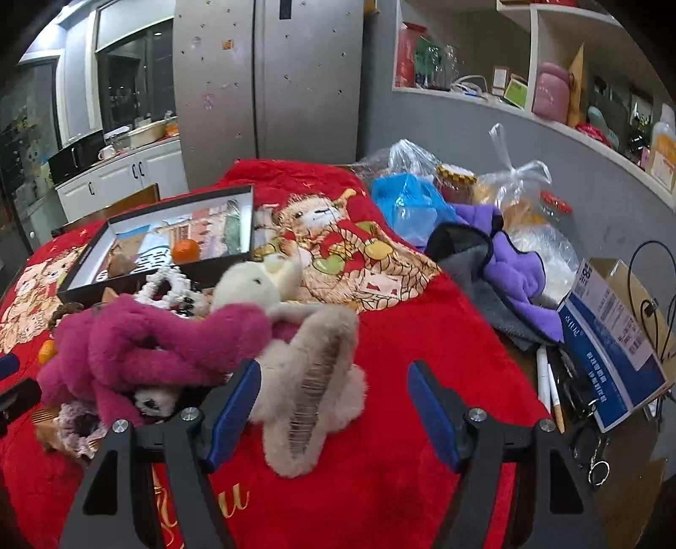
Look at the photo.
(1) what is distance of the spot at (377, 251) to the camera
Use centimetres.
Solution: Around 30.0 centimetres
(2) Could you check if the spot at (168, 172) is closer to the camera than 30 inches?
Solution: No
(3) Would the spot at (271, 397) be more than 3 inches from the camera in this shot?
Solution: Yes
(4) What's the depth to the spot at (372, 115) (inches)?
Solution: Around 40.8 inches
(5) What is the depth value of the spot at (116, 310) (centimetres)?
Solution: Around 13.0 centimetres
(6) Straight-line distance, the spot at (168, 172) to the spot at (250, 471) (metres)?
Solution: Around 1.836 metres
